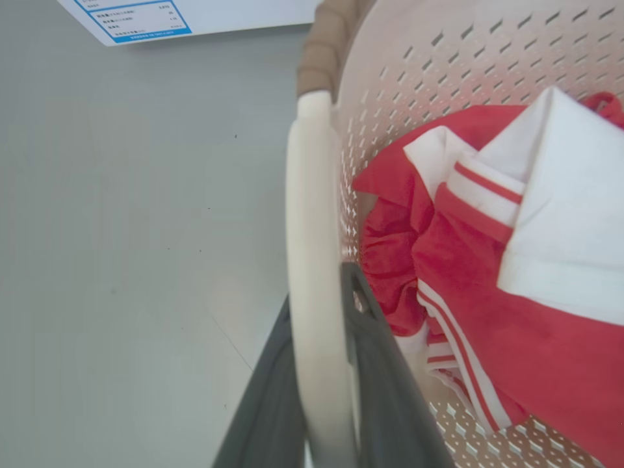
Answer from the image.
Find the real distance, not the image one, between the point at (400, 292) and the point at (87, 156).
Approx. 0.247 metres
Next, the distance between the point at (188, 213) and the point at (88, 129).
Approx. 0.101 metres
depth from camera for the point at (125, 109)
Approx. 0.241 metres
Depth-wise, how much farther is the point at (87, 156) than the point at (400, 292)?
Approx. 0.063 metres
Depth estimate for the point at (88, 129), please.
Approx. 0.244 metres
